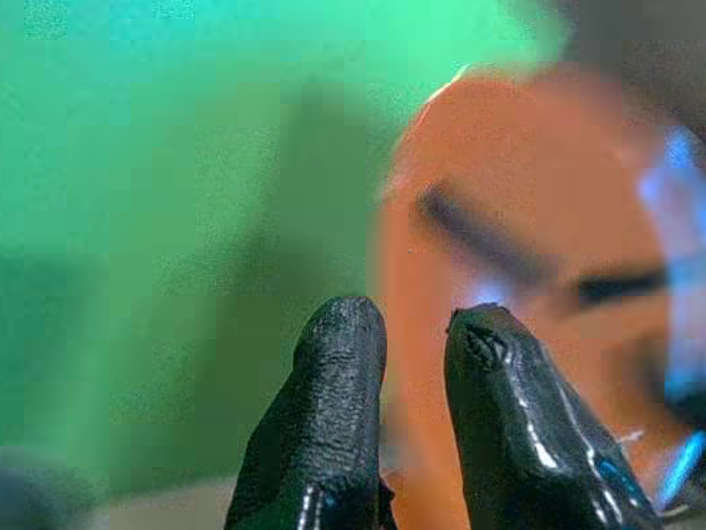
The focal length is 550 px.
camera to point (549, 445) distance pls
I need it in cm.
6.2 centimeters
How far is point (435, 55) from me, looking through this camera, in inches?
17.0 inches
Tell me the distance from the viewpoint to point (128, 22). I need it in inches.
10.9 inches
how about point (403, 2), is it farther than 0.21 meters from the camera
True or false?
true
